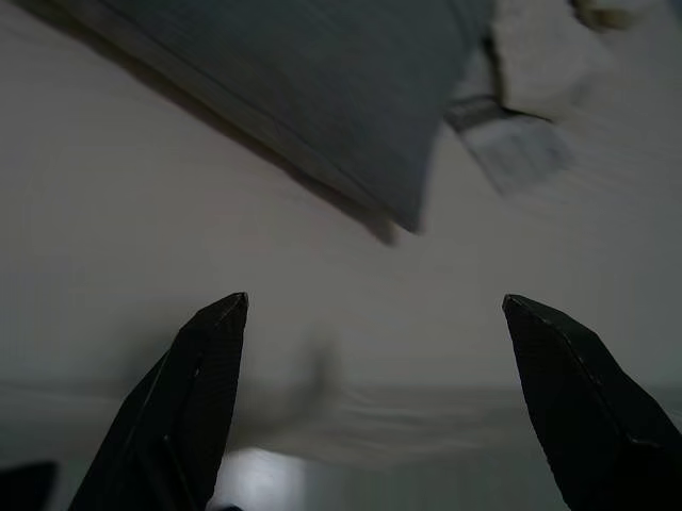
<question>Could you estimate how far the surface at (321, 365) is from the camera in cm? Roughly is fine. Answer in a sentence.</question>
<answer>Along the camera's viewing axis, the surface at (321, 365) is 31 cm out.</answer>
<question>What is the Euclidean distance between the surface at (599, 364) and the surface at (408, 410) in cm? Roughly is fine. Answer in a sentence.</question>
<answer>Taking depth into account, the surface at (599, 364) and the surface at (408, 410) are 29 cm apart.</answer>
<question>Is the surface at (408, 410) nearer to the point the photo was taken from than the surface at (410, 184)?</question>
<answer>No.</answer>
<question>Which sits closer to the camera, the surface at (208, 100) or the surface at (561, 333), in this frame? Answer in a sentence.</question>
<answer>Checking the surface at (208, 100) against the surface at (561, 333), the one with less depth is the surface at (561, 333).</answer>
